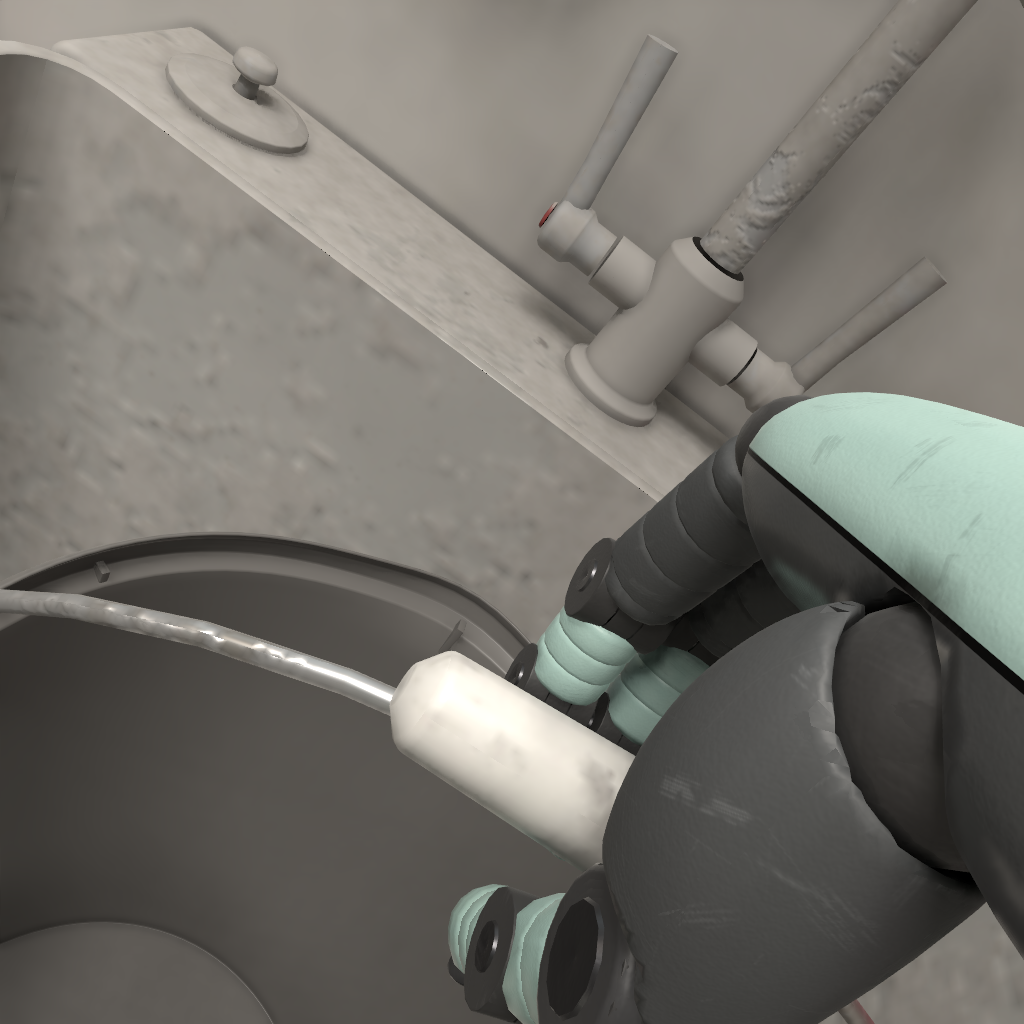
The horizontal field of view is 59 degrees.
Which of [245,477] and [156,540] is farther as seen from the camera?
[245,477]

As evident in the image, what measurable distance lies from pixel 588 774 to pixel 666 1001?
0.181ft

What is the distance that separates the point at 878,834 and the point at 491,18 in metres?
0.448

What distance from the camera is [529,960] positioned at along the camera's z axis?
0.114 meters

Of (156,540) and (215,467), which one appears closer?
(156,540)

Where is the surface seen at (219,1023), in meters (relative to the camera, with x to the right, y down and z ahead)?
(-0.146, 0.255, 0.452)

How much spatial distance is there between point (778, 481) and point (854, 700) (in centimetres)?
3.6

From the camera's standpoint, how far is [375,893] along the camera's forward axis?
418 mm

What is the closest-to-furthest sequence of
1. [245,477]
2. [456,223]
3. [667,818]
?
[667,818]
[245,477]
[456,223]

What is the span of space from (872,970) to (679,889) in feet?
0.056

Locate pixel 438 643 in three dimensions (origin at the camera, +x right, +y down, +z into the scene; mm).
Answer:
(-29, 53, 363)

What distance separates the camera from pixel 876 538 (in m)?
0.083

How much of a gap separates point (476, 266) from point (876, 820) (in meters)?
0.421

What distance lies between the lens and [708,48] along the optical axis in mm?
417

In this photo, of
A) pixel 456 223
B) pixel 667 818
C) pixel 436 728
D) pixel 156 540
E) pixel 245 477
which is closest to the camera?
pixel 667 818

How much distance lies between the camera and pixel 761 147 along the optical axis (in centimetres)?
43.3

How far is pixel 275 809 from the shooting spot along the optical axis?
415 mm

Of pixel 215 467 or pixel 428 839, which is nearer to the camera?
pixel 428 839

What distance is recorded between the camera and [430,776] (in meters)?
0.389

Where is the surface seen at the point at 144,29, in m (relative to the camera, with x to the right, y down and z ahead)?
(-0.193, -0.253, 0.476)

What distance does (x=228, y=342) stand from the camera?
415 mm

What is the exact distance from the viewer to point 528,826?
5.58 inches

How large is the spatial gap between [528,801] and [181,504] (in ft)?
1.215
